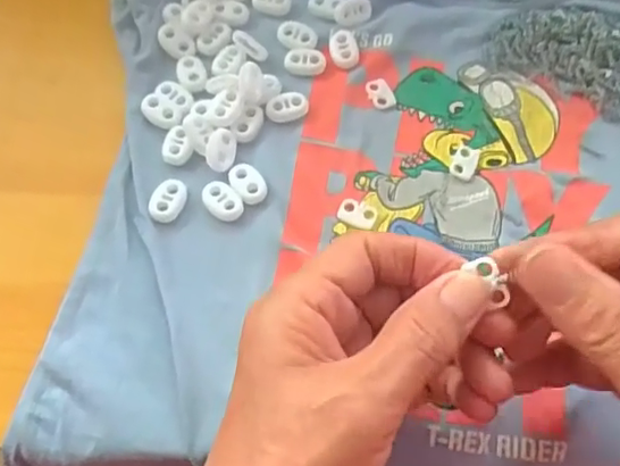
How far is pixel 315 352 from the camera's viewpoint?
202 mm

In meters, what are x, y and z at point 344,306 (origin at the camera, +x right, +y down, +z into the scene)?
(0.012, 0.025, 0.218)

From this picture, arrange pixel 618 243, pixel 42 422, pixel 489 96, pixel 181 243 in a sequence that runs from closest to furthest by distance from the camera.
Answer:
pixel 618 243 < pixel 42 422 < pixel 181 243 < pixel 489 96

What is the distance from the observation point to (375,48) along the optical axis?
348 mm

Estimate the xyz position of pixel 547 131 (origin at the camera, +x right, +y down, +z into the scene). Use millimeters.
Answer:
(123, -53, 328)

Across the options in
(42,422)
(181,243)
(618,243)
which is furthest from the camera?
(181,243)

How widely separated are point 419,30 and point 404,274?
0.599ft

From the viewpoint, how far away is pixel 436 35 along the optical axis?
13.89 inches

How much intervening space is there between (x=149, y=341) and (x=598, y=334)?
0.18 metres

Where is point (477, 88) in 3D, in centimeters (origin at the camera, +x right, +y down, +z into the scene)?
(9.0, -7.8, 34.1)

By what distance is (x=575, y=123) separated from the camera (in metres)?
0.33

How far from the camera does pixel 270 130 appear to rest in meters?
0.33

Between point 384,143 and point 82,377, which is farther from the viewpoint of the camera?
point 384,143

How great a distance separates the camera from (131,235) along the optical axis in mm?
301

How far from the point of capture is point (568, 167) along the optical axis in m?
0.32

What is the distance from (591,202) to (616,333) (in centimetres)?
13.2

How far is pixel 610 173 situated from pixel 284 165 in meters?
0.16

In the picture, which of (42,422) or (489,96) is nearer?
(42,422)

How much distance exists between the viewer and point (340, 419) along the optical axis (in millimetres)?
181

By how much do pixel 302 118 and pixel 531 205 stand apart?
12.3cm

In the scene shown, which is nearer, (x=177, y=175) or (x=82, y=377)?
(x=82, y=377)

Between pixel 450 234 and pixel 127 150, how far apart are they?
6.48 inches

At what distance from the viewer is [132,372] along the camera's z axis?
27.5 cm
